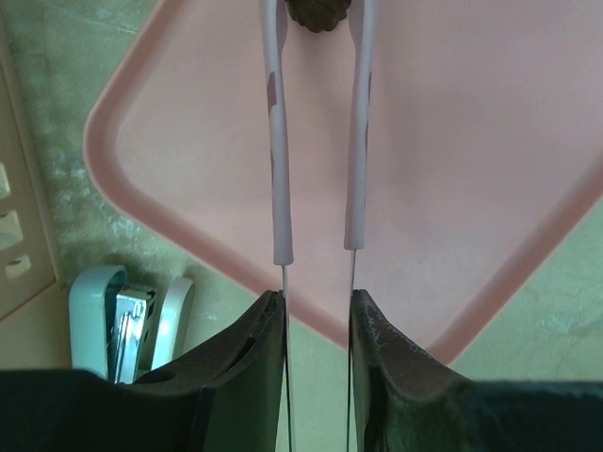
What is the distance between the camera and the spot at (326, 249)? 212 millimeters
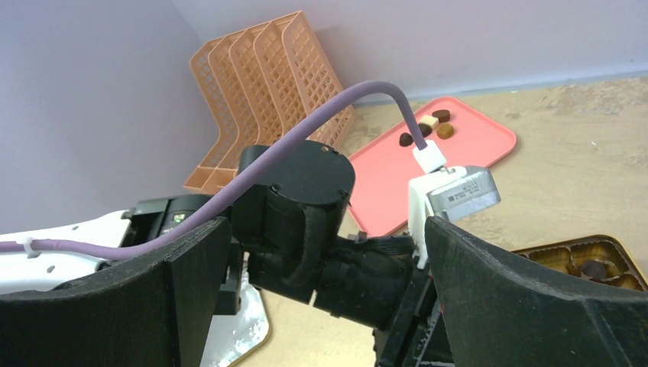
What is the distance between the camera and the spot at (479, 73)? 663 millimeters
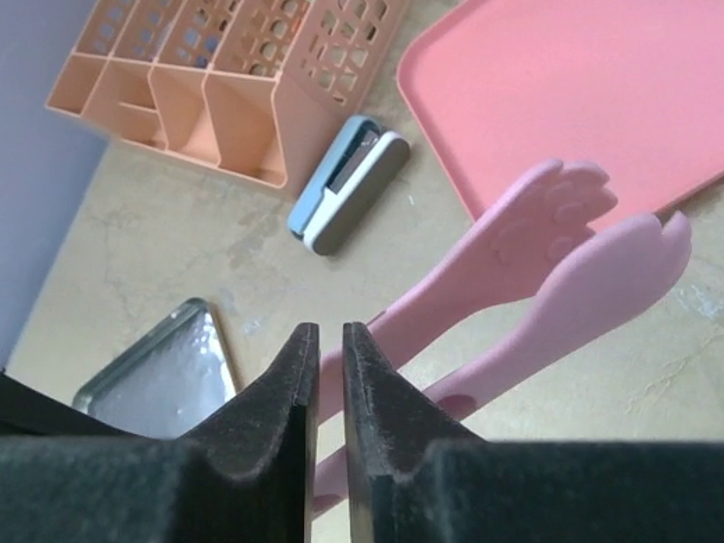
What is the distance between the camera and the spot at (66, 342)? 608 millimeters
